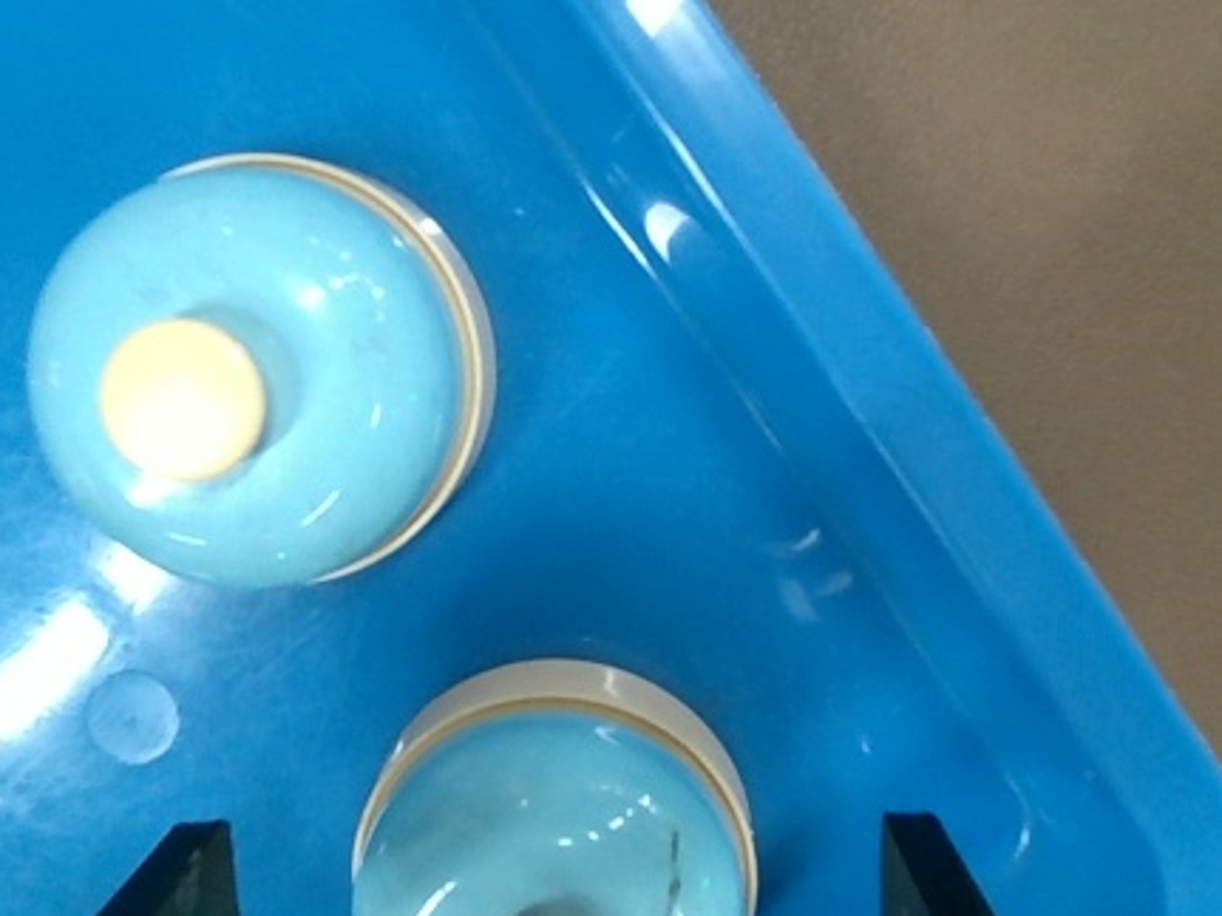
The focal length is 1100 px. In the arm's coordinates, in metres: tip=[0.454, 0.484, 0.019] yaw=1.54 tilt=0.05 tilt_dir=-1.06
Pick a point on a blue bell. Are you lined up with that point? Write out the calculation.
Blue bell: at (554, 894)
Where the gripper would land: (557, 837)
Gap right in the picture ≈ 0.001 m
Gap up in the picture ≈ 0.000 m
Picture right, in the arm's axes = (cos(yaw), sin(yaw)) = (cos(1.54), sin(1.54)) = (0.031, 1.000)
Picture up, in the arm's axes = (-sin(yaw), cos(yaw)) = (-1.000, 0.031)
Move = gap right × picture right + gap up × picture up = 0.001 × (0.031, 1.000) + 0.000 × (-1.000, 0.031) = (0.000, 0.001) m
Goal = tip + move = (0.454, 0.484) + (0.000, 0.001) = (0.454, 0.485) m
Distance to move = √(0.000² + 0.001²) = 0.001 m
Lined up (within 0.02 m)? 0.001 < 0.02, so yes
